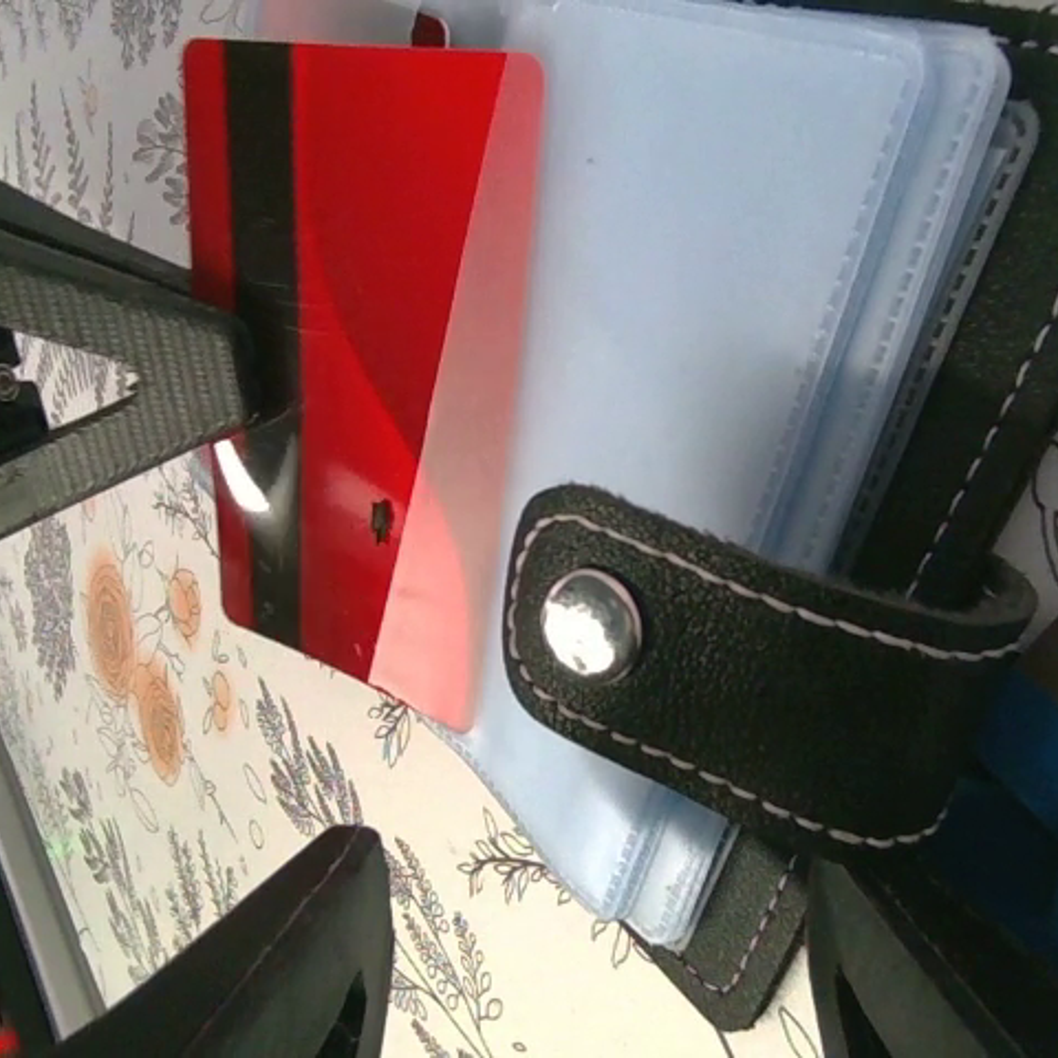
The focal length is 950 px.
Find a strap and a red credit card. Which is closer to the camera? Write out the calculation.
Strap: at (792, 699), depth ~ 7.1 cm
Red credit card: at (358, 144), depth ~ 11.6 cm
Comparison: 7.1 < 11.6
Closer to the camera: strap
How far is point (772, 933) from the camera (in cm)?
10.0
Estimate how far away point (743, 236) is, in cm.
8.6
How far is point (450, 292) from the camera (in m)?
0.115
